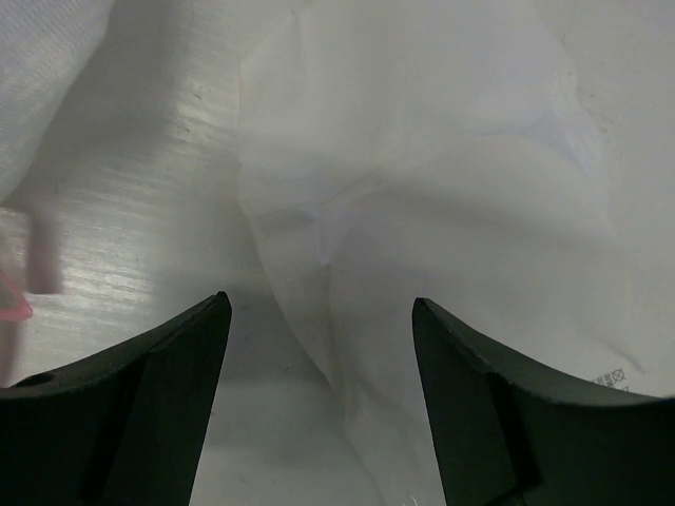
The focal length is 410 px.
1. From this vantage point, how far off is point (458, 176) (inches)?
7.1 in or so.
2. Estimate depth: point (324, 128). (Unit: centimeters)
I'd estimate 16.2 cm.
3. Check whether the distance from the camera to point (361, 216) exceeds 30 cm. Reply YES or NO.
NO
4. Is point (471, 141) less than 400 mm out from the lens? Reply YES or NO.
YES
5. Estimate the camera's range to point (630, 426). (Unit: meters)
Roughly 0.044 m from the viewpoint.
